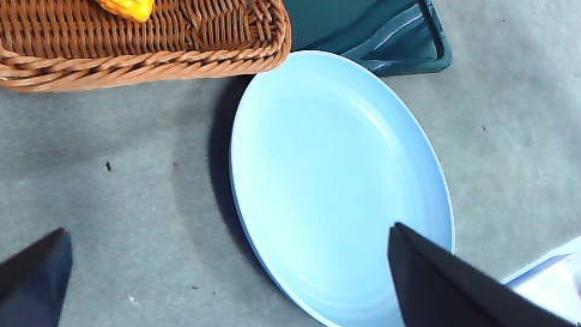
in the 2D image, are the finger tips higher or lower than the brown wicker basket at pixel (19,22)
Lower
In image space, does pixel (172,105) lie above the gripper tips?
Yes
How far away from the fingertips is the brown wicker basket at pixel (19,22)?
Approximately 23cm
